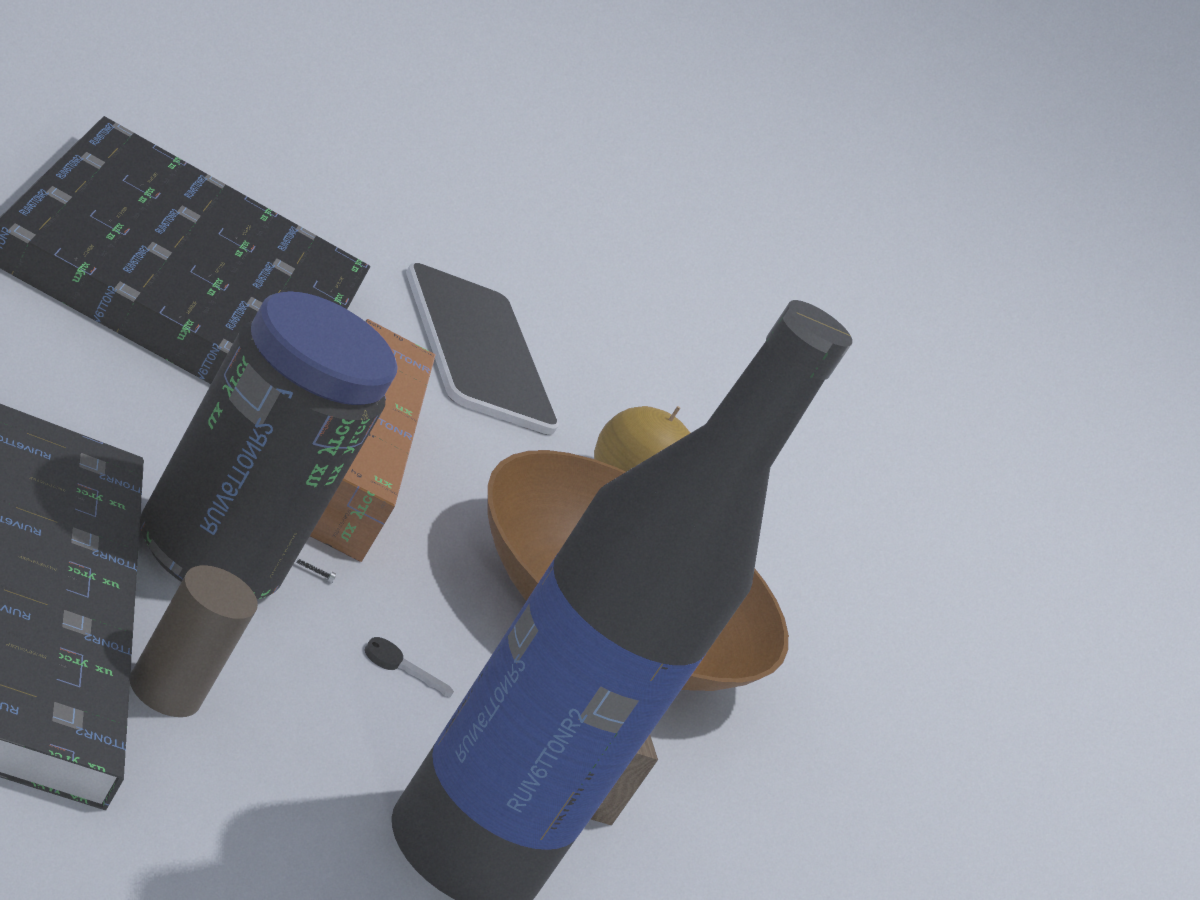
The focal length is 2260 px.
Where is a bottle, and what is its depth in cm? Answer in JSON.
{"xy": [609, 635], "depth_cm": 92.6}
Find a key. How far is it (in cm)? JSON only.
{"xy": [395, 660], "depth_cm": 110.9}
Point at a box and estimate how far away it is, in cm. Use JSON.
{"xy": [162, 248], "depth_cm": 129.0}
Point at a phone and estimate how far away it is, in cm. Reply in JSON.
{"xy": [481, 349], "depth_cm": 143.8}
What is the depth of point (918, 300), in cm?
201.3
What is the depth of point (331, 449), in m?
1.041
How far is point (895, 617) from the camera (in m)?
1.455
